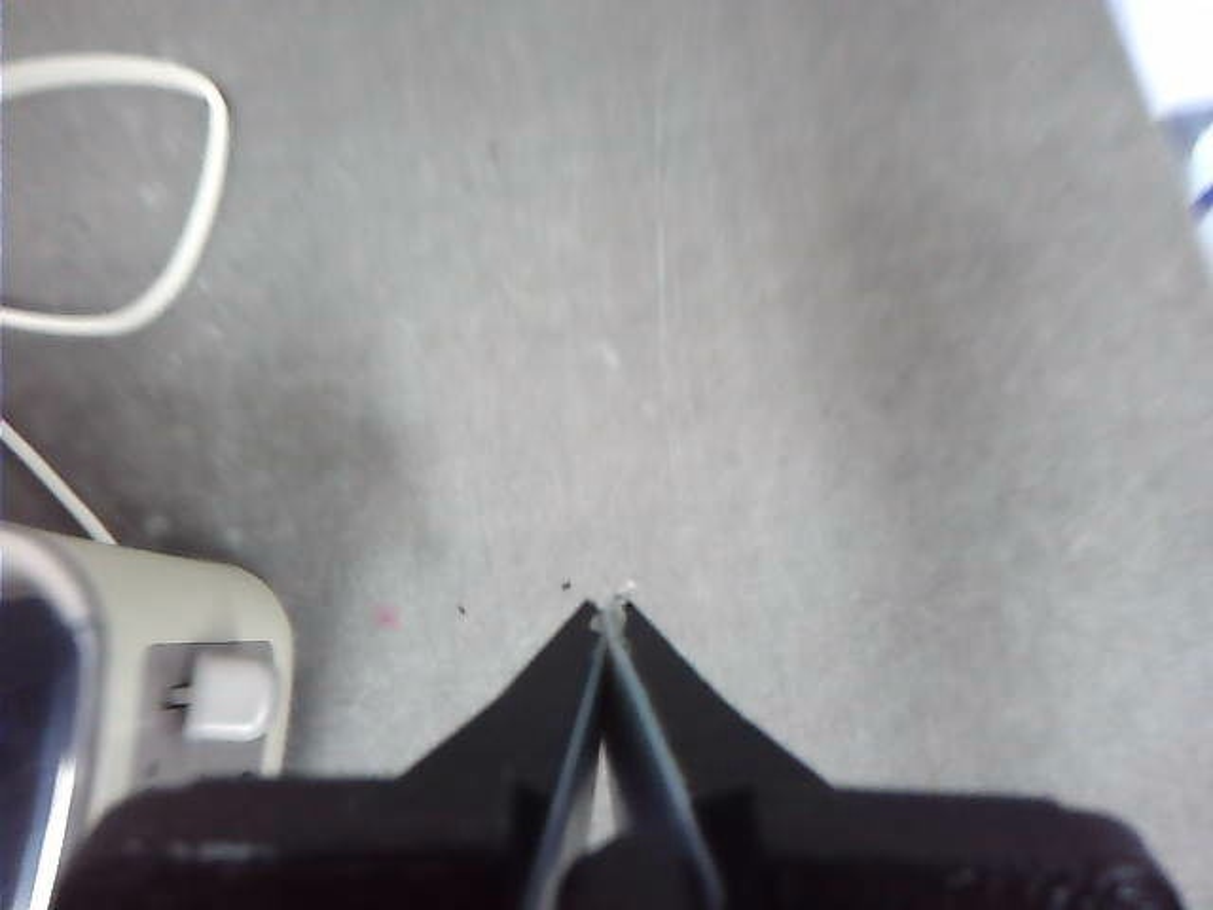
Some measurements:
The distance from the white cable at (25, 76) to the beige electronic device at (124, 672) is 386 mm.
